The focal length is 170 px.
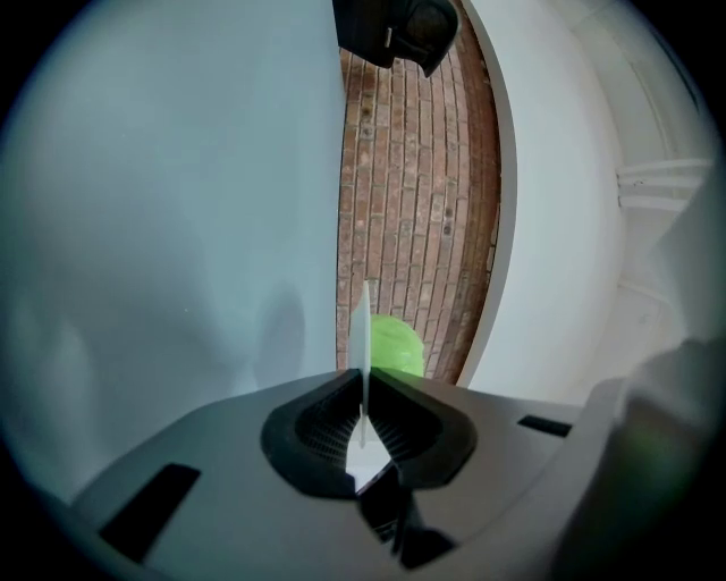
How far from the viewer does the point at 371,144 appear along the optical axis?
522 millimetres

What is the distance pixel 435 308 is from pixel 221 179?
764 millimetres

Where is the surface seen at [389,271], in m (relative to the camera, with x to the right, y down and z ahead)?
(0.104, -0.061, 0.658)

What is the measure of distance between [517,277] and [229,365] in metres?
0.840

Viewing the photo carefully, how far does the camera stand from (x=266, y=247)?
0.506 ft

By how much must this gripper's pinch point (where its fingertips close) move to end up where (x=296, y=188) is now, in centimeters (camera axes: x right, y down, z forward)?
(-10.1, -19.2, 10.3)

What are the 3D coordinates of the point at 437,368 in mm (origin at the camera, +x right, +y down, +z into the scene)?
(389, 424, 804)

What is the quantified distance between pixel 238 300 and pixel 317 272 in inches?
10.02

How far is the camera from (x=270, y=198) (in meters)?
0.150

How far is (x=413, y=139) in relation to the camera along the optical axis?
1.692 ft

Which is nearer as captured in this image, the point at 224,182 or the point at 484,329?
the point at 224,182

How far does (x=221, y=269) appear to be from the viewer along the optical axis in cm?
9.7

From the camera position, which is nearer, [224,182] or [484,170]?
[224,182]

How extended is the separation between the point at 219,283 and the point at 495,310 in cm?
81.1

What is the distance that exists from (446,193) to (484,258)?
0.324 meters

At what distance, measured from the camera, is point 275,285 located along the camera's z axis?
18.0 cm

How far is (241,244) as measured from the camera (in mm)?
116

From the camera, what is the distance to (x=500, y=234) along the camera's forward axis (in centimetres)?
56.2

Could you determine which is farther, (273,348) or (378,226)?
(378,226)

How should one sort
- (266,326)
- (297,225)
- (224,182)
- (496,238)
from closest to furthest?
(224,182) < (266,326) < (297,225) < (496,238)

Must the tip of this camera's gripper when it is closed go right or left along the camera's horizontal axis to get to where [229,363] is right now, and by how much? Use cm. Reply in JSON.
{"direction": "left", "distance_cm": 10.8}

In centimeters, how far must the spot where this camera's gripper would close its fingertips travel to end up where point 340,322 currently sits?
61.7

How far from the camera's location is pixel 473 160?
1.751ft

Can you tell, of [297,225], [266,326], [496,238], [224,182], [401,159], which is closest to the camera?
[224,182]

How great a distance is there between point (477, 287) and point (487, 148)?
24.58 inches

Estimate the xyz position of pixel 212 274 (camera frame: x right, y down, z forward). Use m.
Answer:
(-0.096, -0.008, 0.089)

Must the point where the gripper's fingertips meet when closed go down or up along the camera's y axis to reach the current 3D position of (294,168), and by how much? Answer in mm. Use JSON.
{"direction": "up", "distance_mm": 212}
